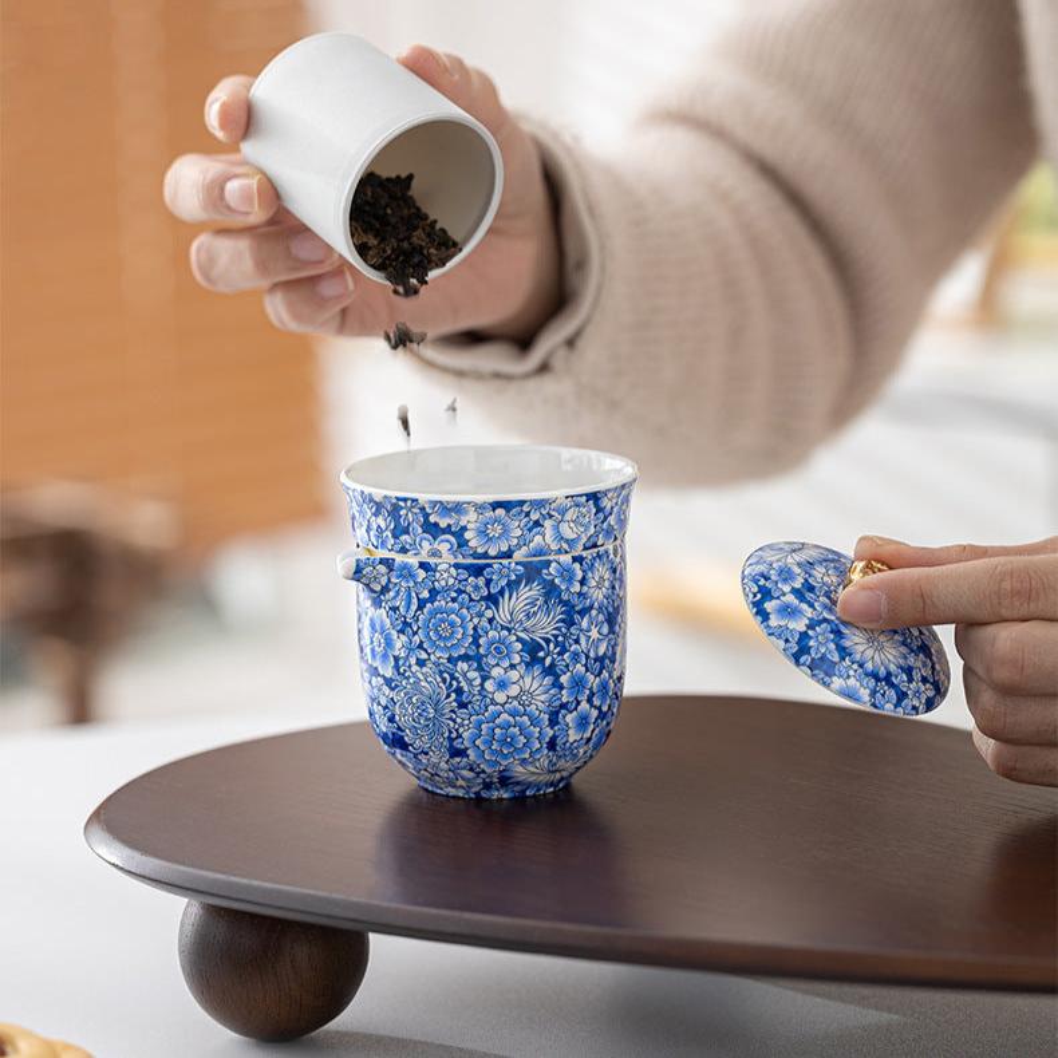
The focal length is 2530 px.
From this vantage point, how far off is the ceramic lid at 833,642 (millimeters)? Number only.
736

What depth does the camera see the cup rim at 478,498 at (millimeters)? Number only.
727

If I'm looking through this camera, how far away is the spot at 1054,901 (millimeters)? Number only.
671

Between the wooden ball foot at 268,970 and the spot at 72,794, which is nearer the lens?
wooden ball foot at 268,970

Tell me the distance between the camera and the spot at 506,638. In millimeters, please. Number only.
737

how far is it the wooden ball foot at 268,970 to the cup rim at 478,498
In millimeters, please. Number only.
146

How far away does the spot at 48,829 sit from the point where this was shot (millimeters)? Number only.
860

